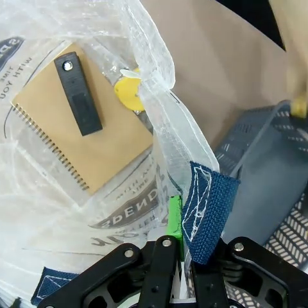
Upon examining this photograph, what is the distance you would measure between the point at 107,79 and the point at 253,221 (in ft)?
0.910

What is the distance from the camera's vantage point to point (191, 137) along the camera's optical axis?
123 millimetres

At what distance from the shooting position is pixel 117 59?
0.250m

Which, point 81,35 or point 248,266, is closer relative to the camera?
point 248,266

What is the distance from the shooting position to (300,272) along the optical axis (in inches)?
2.77

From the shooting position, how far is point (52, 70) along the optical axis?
0.807 feet

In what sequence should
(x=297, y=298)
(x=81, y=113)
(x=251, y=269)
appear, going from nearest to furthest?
(x=297, y=298), (x=251, y=269), (x=81, y=113)

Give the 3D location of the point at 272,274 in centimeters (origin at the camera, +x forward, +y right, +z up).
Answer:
(7.4, 4.6, -4.6)

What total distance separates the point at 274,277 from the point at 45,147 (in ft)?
0.875

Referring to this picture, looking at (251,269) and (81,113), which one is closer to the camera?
(251,269)

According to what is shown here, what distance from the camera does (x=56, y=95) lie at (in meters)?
0.251

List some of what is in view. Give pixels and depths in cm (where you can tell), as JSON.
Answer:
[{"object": "flat black bar", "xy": [78, 93], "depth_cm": 23.5}, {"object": "desk", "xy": [217, 58]}]

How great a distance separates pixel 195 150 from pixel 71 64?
18.4cm

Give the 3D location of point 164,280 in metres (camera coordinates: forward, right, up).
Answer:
(0.079, 0.004, -0.047)

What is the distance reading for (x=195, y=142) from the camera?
122 mm

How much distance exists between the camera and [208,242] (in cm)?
9.3

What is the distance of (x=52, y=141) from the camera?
0.261 m

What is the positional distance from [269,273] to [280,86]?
0.905 feet
